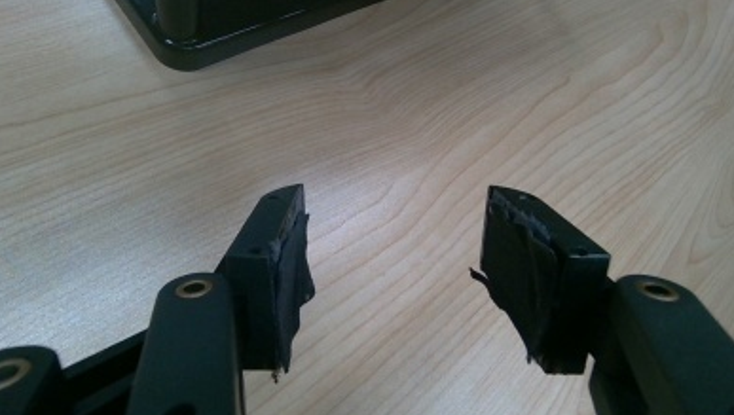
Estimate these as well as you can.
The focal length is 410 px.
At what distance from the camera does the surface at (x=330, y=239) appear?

168 millimeters

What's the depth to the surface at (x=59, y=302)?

128 millimeters

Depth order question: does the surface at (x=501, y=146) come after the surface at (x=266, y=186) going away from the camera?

yes

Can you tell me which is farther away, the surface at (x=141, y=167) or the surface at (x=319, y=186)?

the surface at (x=319, y=186)

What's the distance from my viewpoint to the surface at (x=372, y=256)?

172 millimeters

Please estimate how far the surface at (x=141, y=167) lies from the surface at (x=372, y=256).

96 millimeters

